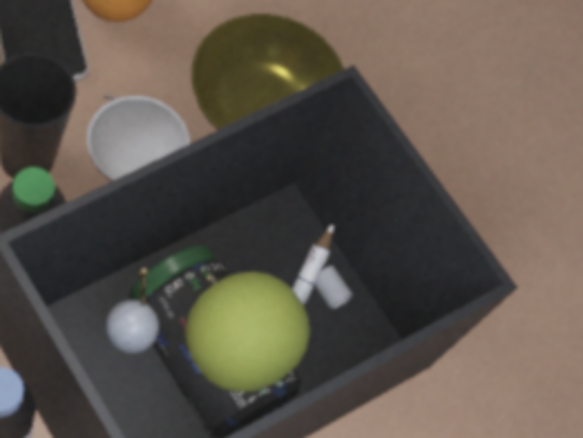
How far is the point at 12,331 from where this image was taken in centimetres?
85.8

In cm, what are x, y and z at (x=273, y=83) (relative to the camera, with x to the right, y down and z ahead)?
(-1.8, -11.9, 109.0)

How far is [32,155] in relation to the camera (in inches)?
37.06

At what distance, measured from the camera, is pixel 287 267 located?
1.01 meters

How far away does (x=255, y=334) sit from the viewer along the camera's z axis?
0.78 m

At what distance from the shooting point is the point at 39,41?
1.05 metres

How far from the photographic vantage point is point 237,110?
1.07m

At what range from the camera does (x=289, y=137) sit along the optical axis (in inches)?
37.08

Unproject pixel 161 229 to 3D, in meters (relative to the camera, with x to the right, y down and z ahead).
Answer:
(-0.102, 0.007, 0.949)

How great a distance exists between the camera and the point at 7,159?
0.96 m
